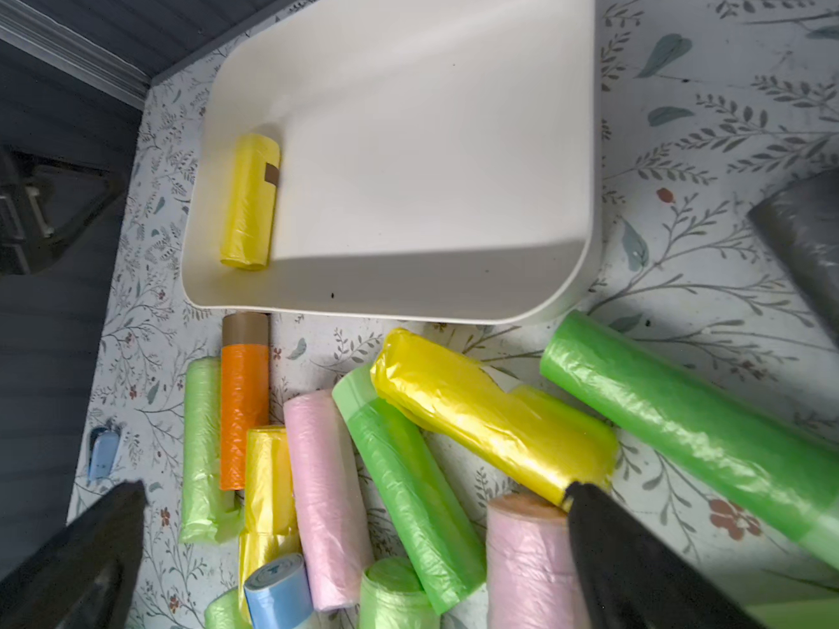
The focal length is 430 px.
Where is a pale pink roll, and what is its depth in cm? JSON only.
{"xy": [338, 554], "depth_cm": 29.4}
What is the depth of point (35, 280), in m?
0.658
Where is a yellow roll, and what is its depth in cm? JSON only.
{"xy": [538, 437], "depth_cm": 23.3}
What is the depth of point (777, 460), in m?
0.183
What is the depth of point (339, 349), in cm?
38.3
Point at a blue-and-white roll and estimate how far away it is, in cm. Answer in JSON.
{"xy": [287, 626], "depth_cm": 28.4}
